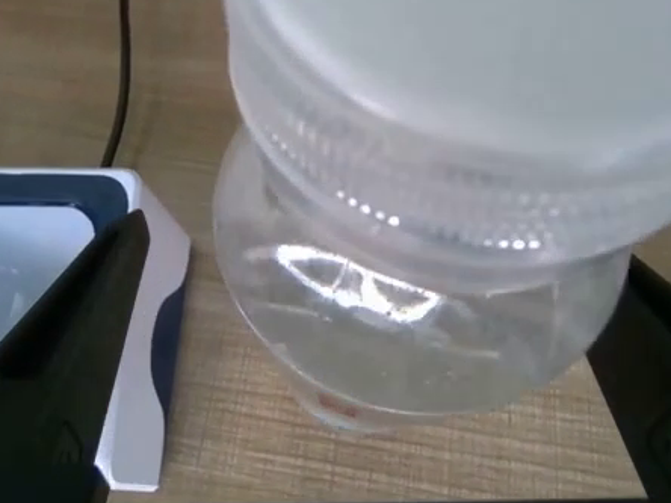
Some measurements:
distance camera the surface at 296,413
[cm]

I'd estimate 22.7 centimetres.

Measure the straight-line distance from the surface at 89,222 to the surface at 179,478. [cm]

12.1 centimetres

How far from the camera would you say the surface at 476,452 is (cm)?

I'd estimate 22.3 centimetres.

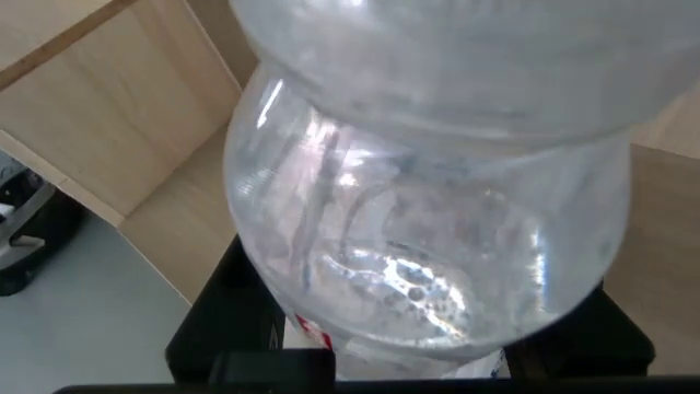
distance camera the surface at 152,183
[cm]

I'd estimate 62.4 centimetres.

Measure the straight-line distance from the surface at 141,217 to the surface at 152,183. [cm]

9.8 centimetres

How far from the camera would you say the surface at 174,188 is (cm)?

I'd estimate 57.1 centimetres.

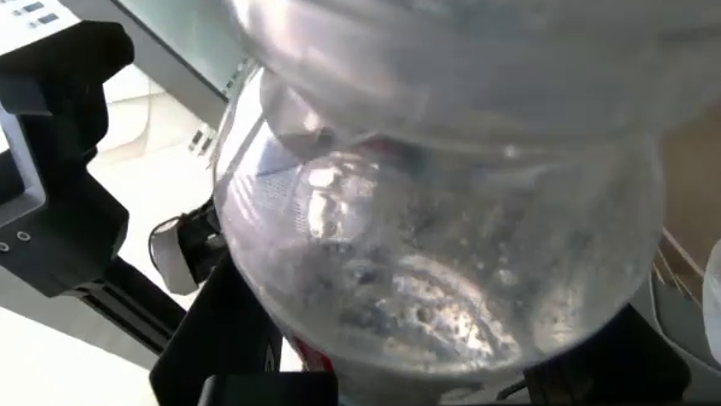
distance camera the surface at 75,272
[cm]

I'd estimate 26.1 centimetres.

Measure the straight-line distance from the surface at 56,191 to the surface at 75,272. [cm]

6.0 centimetres

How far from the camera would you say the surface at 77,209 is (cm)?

I'd estimate 24.9 centimetres.

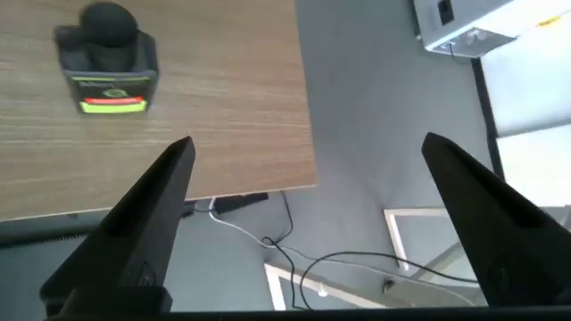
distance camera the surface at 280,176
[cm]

I'd estimate 45.7 centimetres.

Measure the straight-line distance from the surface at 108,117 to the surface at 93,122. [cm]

1.7 centimetres

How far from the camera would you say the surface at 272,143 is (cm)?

I'd estimate 46.0 centimetres.

